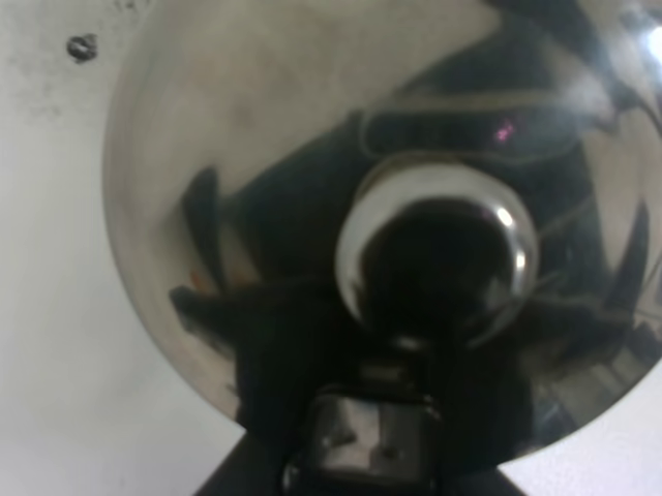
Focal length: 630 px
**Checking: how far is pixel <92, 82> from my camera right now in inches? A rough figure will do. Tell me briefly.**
The depth of pixel <92, 82> is 7 inches.

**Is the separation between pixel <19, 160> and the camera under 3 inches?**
No.

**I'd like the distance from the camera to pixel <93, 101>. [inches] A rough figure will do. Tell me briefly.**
Along the camera's viewing axis, pixel <93, 101> is 7 inches out.

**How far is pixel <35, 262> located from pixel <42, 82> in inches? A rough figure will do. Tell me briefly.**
The vector from pixel <35, 262> to pixel <42, 82> has a length of 2 inches.

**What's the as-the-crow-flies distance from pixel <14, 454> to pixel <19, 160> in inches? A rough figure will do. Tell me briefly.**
The estimated distance from pixel <19, 160> to pixel <14, 454> is 4 inches.

